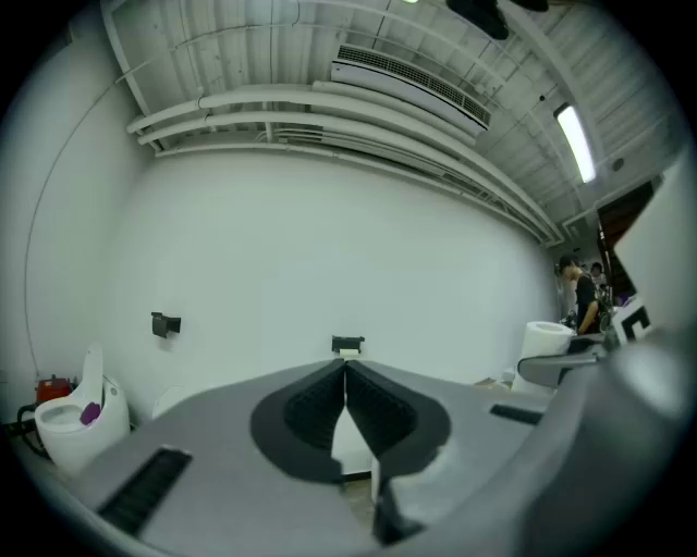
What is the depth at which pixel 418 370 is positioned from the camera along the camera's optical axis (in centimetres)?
103.5

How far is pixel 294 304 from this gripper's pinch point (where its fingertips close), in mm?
904

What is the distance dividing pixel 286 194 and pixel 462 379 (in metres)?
2.058

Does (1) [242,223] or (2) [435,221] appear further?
(2) [435,221]

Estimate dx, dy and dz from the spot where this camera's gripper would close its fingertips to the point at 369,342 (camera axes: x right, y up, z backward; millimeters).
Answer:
(122, -355, -886)

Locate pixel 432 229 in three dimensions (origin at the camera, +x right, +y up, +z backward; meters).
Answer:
(0.749, 0.440, -1.346)

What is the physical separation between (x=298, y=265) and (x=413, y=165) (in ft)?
4.732

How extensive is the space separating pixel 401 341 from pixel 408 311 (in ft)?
0.696

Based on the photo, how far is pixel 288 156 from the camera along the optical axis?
1.168 m

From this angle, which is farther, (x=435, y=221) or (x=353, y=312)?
(x=435, y=221)

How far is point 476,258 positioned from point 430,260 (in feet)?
2.142

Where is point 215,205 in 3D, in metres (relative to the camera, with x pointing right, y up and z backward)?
(-0.977, 0.533, -0.943)

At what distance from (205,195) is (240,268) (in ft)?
2.338

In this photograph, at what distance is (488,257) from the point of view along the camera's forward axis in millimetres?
1489

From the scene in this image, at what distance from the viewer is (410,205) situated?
1341mm

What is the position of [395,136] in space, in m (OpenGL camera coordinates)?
(0.362, 1.101, -1.016)

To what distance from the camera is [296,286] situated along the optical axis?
0.969 m

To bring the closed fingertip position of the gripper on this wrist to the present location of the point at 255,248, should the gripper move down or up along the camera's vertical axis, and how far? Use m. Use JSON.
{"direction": "up", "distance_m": 0.241}

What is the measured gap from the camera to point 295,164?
45.84 inches

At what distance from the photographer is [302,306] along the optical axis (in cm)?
95.1

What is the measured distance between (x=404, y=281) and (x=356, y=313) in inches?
16.98

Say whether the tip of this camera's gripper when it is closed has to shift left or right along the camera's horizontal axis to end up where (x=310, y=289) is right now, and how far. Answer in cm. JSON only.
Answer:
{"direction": "left", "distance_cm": 24.1}

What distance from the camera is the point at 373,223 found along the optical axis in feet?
3.934

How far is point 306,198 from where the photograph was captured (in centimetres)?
111.9
